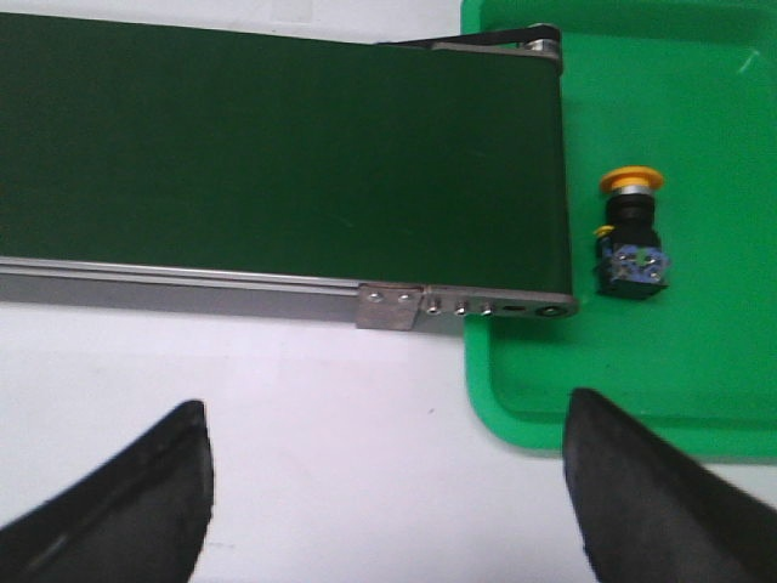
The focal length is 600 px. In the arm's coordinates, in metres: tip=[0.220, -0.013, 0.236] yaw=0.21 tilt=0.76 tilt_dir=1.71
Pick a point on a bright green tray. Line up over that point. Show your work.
Bright green tray: at (670, 81)
Where the gripper would land: (373, 498)
Error right in the picture ≈ 0.220 m
Error up in the picture ≈ 0.284 m
Picture right, in the arm's axes = (cos(yaw), sin(yaw)) = (cos(0.21), sin(0.21)) = (0.978, 0.208)
Picture up, in the arm's axes = (-sin(yaw), cos(yaw)) = (-0.208, 0.978)
Move = error right × picture right + error up × picture up = 0.220 × (0.978, 0.208) + 0.284 × (-0.208, 0.978) = (0.156, 0.324) m
New position = tip + move = (0.220, -0.013) + (0.156, 0.324) = (0.376, 0.311) m
Distance to move = √(0.156² + 0.324²) = 0.360 m
Lined up before the move (within 0.02 m)? 0.360 ≥ 0.02, so no
